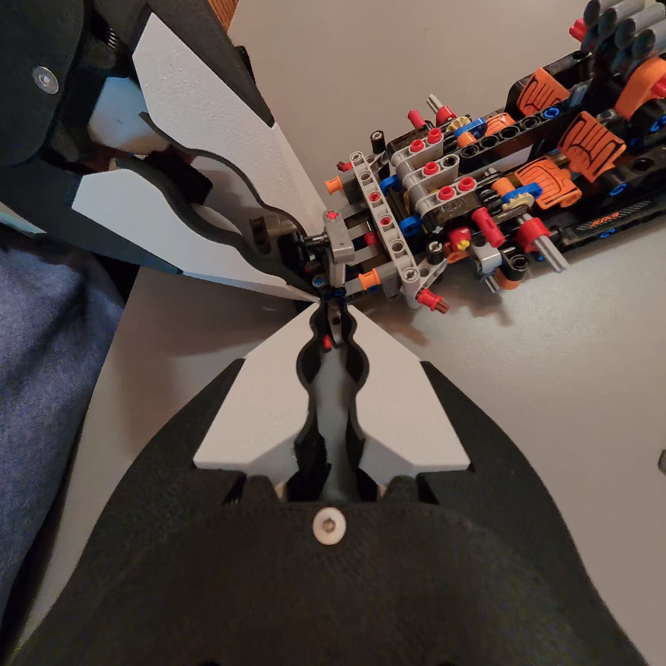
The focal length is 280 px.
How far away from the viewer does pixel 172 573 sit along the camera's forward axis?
44mm

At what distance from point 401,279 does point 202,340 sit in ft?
0.448

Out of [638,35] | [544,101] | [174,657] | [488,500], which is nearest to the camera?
[174,657]

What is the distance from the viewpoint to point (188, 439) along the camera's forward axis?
0.224 ft

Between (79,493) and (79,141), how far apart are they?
0.212 meters

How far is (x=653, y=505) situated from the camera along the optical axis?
0.103 meters

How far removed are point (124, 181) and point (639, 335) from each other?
0.209 meters

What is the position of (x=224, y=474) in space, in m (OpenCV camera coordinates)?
(-0.024, 0.031, 0.061)

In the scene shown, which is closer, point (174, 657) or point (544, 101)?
point (174, 657)

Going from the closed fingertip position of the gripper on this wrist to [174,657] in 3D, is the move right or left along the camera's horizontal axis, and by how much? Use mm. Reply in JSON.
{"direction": "left", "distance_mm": 21}

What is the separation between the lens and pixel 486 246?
11.6cm

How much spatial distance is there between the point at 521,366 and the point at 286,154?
0.134 m

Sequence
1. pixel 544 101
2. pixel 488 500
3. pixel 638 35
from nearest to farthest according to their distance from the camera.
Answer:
pixel 488 500
pixel 638 35
pixel 544 101

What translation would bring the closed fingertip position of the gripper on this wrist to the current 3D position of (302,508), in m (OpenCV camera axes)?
(-0.006, 0.047, -0.101)

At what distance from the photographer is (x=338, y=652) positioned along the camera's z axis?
37 mm

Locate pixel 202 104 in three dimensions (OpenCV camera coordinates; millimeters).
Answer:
(-43, -75, 92)

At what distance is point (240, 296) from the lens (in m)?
0.184

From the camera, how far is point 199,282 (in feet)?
0.651

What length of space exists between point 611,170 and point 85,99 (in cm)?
18.6

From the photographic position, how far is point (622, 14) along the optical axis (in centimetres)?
9.1

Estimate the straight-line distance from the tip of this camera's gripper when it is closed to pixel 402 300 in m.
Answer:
0.037

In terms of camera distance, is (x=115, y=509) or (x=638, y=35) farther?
(x=638, y=35)

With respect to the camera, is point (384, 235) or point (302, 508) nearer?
point (302, 508)

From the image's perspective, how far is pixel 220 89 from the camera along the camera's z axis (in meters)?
0.091

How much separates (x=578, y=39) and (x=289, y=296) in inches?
6.03

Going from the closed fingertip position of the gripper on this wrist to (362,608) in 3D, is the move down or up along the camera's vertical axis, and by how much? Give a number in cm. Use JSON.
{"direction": "down", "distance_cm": 5.5}

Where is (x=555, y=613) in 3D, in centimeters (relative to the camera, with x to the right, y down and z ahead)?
(3.2, 4.0, 4.0)
